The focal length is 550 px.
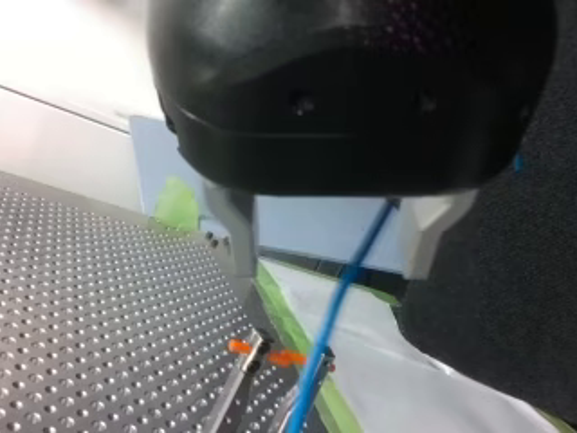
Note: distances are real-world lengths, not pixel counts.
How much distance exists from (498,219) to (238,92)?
79.6 cm

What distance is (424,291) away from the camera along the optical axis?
863 mm

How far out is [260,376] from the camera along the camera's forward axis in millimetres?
496

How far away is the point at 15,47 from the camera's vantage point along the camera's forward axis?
3.644ft

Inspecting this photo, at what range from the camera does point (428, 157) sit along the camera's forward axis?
87 mm

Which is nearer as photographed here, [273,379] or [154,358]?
[154,358]

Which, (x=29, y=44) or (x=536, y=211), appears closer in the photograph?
(x=536, y=211)

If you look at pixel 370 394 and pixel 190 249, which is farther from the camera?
pixel 190 249

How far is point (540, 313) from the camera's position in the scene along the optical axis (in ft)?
2.54

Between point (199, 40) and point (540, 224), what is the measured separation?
0.79 m

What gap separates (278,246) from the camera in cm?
91.0

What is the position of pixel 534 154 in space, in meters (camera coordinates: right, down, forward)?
(0.353, -0.089, 0.791)

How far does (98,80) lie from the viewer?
119.2cm

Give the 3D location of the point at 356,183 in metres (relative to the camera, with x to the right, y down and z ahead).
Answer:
(0.011, -0.006, 0.092)

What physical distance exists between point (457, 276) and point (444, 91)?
0.80 m

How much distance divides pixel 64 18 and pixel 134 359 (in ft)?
3.06

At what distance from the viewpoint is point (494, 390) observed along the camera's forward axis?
784 millimetres
